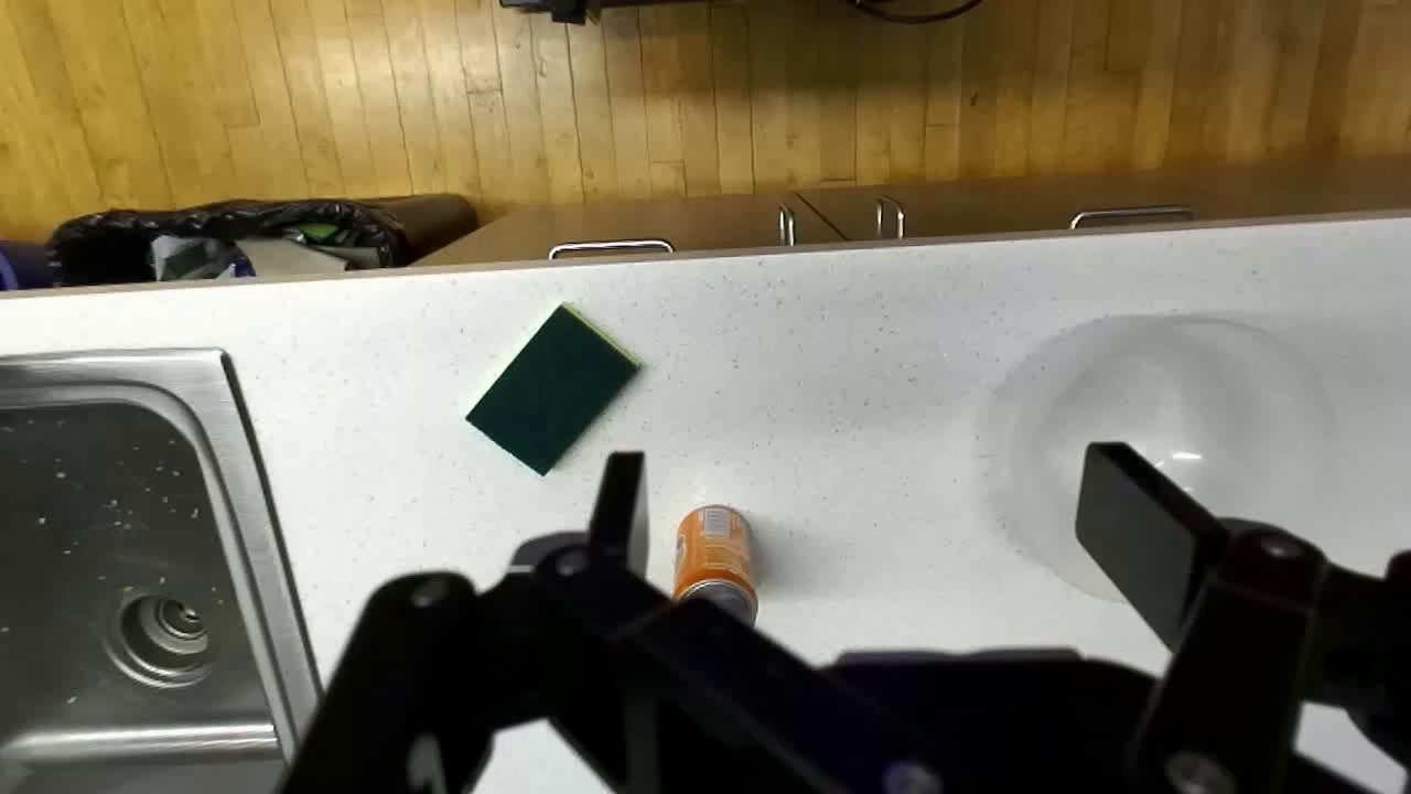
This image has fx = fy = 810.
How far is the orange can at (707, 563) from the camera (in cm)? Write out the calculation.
Actual size ≈ 5.2 cm
Edges: (676, 562), (752, 565)
Apparent size = √((752 − 676)² + (565 − 562)²) = 76 px
Depth = focal length × actual size / apparent size = 810 × 5.2 / 76 = 55.4 cm
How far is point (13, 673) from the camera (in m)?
0.809
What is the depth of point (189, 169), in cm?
140.8
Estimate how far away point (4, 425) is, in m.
0.720
